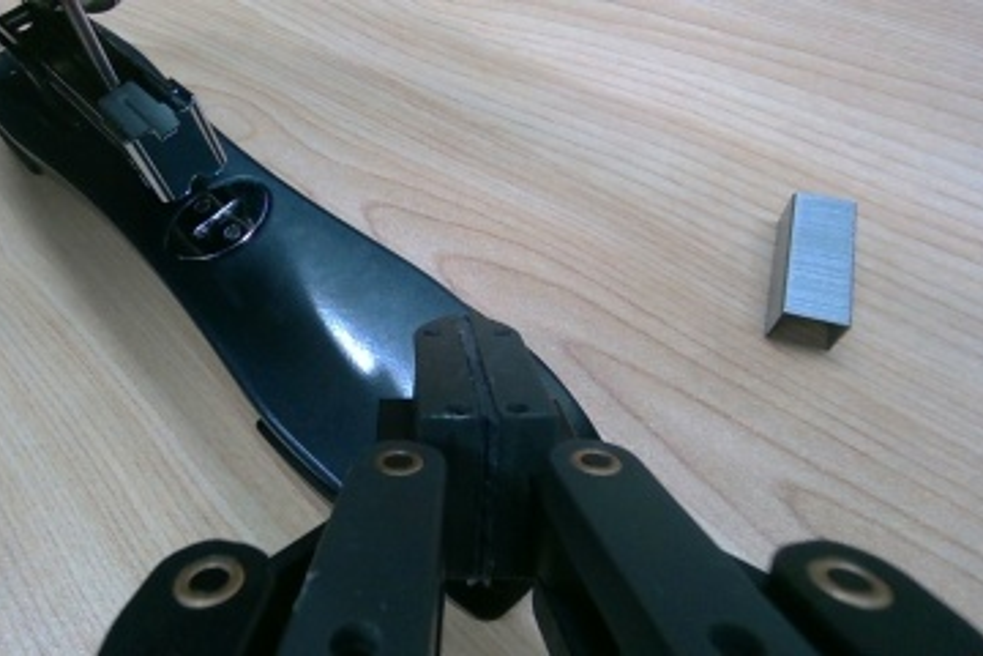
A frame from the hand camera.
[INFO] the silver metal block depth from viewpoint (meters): 0.123
